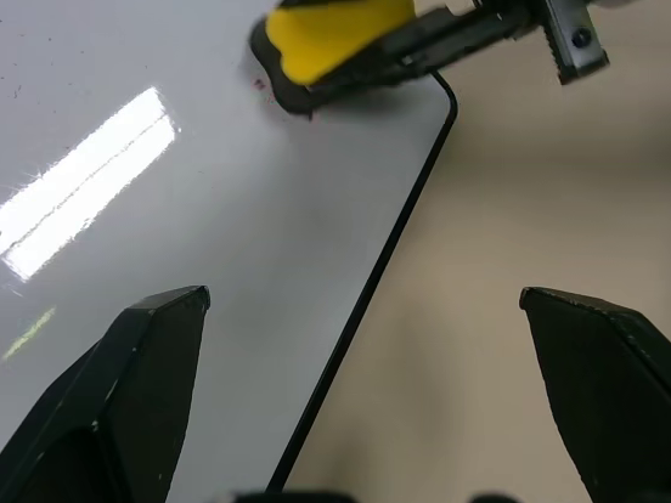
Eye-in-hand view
Compute the depth of the point at (128, 30) in camera coordinates. In cm, please. Answer in a sentence.
Answer: That's 15.6 centimetres.
Is the point at (182, 332) nearer to the camera than the drawings at (260, 85), or the other way round? Answer in a sentence.
Answer: The point at (182, 332) is closer to the camera.
Depth reading at the point at (444, 56)? In cm, please. Answer in a sentence.
Answer: It's 17.0 centimetres away.
If I'm looking through this camera, how far away is the point at (355, 346)? In cm, please. Tell me briefly.
Answer: Close to 17.5 centimetres.
